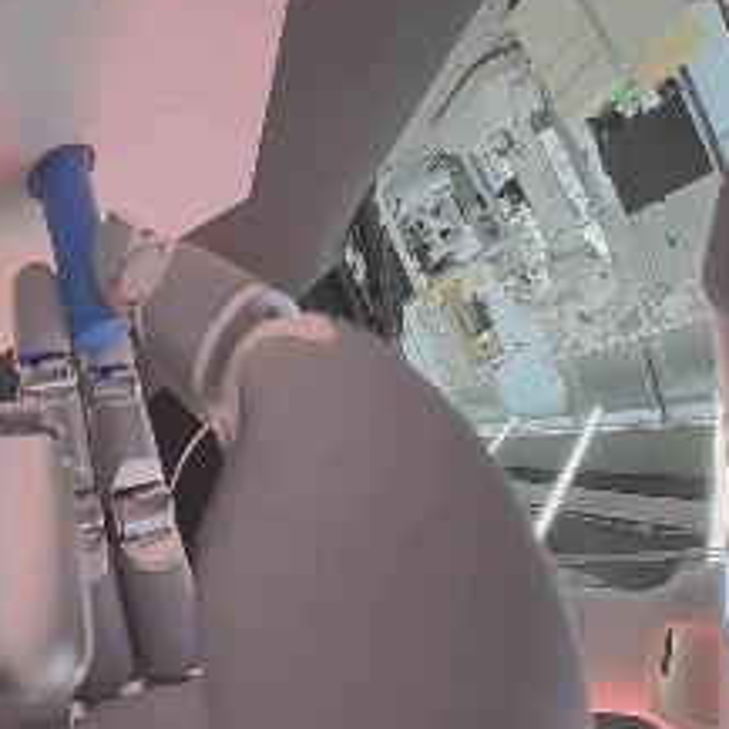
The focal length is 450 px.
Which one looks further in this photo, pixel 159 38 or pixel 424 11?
pixel 424 11

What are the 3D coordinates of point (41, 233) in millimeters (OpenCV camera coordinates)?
(-109, -40, 128)

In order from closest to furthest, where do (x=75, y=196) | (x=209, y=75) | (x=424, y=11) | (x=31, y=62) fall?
(x=31, y=62), (x=75, y=196), (x=209, y=75), (x=424, y=11)

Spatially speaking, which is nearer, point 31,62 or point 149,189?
point 31,62

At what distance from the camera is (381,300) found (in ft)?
2.248

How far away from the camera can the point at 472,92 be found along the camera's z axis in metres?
2.261

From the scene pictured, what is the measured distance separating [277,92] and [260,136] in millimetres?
25

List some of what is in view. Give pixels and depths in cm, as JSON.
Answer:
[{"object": "blue peg", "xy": [68, 230], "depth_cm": 10.2}]

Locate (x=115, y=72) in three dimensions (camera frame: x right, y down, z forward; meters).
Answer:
(-0.063, -0.067, 0.103)

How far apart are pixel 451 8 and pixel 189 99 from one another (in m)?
0.148

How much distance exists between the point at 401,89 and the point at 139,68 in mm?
185

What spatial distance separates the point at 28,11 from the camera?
0.067m

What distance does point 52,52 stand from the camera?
0.263 ft

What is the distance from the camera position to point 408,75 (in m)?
0.248

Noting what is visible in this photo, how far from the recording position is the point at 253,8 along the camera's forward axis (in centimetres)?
12.4

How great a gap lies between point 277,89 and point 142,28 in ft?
0.261

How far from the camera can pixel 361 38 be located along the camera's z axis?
0.185m

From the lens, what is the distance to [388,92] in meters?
0.250
